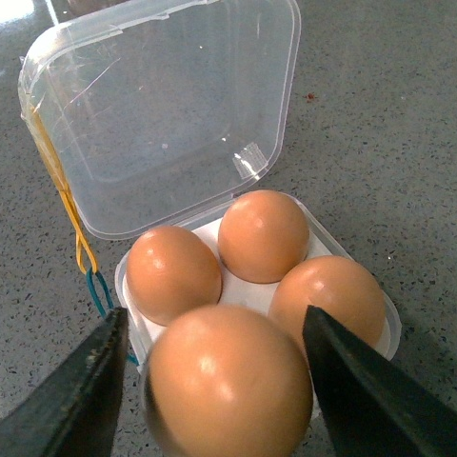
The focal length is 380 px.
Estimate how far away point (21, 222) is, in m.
0.264
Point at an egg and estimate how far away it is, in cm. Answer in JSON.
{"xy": [264, 232], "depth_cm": 16.3}
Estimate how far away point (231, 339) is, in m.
0.081
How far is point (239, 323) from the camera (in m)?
0.085
